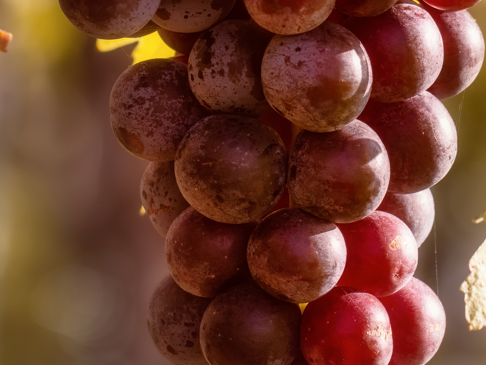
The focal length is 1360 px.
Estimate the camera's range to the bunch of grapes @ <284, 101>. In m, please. Roughly 0.24 m
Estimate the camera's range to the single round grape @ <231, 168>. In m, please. Roughly 0.24 m
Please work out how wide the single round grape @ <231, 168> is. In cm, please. Roughly 2 cm
